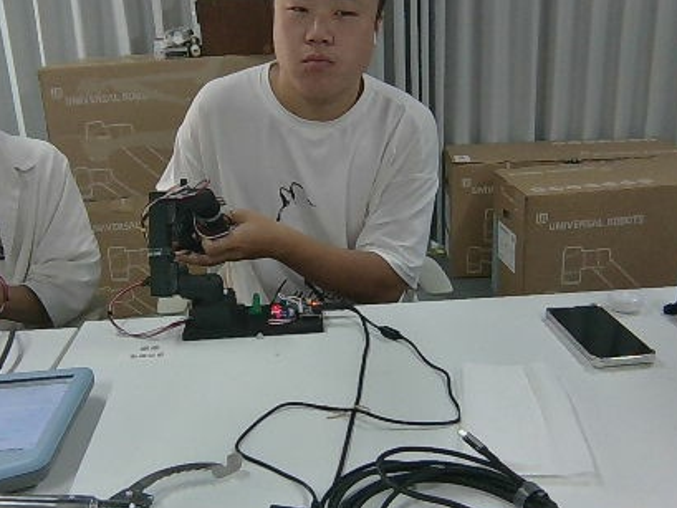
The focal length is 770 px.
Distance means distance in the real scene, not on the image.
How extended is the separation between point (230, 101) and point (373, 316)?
50.1 centimetres

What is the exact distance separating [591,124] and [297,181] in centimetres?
234.6

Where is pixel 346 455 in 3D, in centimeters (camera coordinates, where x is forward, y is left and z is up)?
(78.9, -0.8, -20.7)

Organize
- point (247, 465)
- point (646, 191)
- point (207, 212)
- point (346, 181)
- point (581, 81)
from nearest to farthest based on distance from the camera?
1. point (247, 465)
2. point (207, 212)
3. point (346, 181)
4. point (646, 191)
5. point (581, 81)

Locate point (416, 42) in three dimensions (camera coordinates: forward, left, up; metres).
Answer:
(3.183, -0.317, 0.869)

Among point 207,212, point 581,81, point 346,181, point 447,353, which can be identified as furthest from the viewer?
point 581,81

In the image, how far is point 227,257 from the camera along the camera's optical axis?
117.1cm

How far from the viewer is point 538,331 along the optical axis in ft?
3.40

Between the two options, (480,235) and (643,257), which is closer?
(643,257)

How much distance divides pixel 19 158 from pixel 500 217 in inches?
74.71

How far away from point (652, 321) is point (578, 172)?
1861 millimetres

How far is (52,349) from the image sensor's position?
104.5 cm

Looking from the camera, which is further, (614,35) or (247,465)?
(614,35)

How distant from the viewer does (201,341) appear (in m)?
1.05

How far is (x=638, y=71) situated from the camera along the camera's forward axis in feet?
10.72

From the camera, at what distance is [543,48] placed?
127.79 inches

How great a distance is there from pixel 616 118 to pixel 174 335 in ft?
9.02

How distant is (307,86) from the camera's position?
1256 millimetres

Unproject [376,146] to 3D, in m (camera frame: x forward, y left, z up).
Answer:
(1.379, -0.067, 0.192)

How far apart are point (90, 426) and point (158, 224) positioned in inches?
12.98

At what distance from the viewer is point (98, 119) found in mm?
2729

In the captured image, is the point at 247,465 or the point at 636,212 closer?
the point at 247,465

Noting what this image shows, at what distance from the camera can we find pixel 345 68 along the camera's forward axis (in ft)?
4.04
